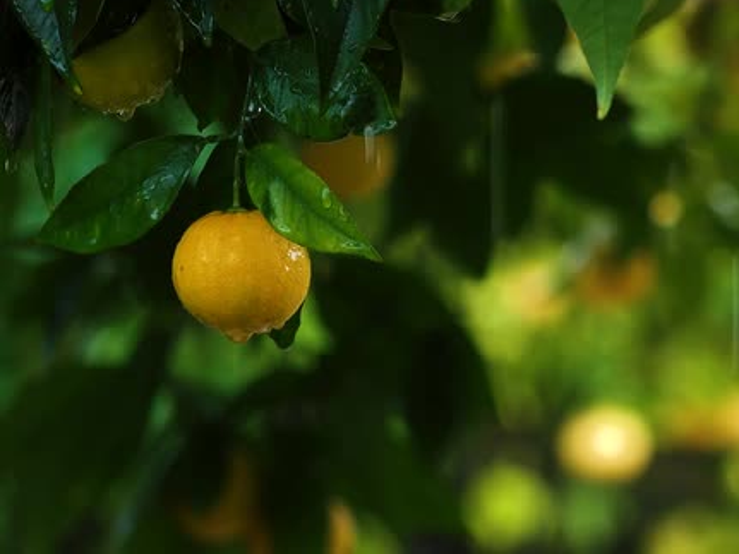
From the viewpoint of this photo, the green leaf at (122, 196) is 42.0 inches away.
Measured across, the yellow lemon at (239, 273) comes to 2.6 inches.
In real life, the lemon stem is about 2.6 inches long.
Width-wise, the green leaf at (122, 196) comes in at 1.5 inches.
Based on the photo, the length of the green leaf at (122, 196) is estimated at 3.5 inches.
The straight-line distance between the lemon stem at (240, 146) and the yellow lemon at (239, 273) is 3.0 inches.
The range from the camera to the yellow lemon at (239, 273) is 40.8 inches.
